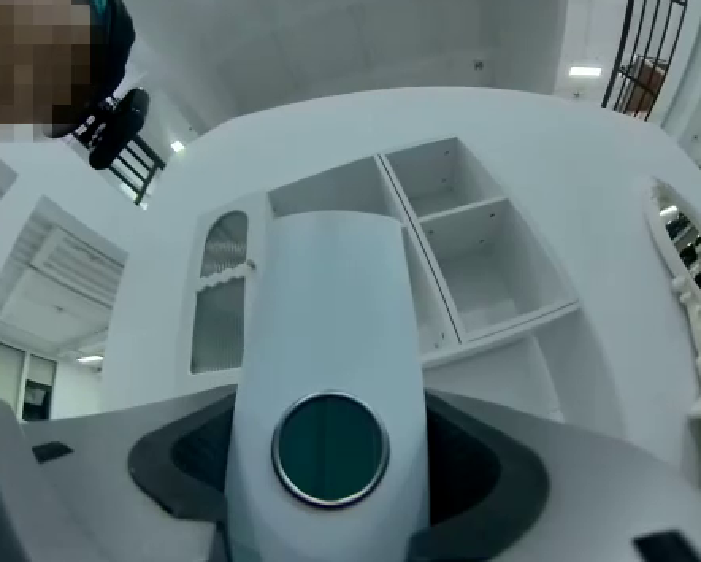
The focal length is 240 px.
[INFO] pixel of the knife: No knife in this image.
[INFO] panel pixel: 327,329
